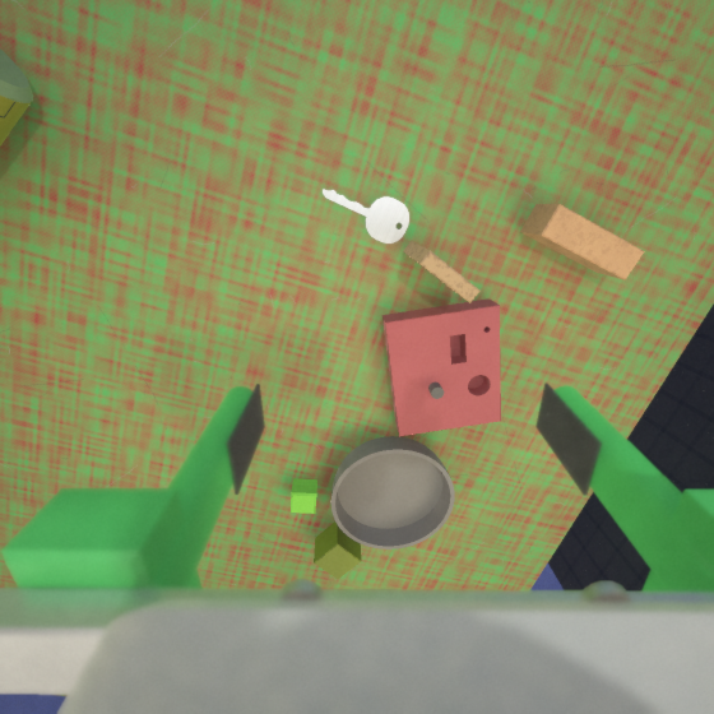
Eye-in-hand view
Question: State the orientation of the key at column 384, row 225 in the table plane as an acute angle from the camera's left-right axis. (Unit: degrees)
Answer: 24

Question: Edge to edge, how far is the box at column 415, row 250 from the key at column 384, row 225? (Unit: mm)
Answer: 6

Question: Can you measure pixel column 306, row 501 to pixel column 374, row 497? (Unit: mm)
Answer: 54

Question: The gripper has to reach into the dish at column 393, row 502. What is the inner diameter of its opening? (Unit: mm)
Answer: 86

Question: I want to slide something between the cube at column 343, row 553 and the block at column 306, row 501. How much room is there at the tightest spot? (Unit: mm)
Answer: 27

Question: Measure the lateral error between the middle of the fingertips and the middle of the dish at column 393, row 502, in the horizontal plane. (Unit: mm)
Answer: 158

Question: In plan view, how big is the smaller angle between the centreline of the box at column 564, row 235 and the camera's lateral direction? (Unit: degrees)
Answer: 25

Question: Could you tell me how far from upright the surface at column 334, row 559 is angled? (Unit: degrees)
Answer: 90

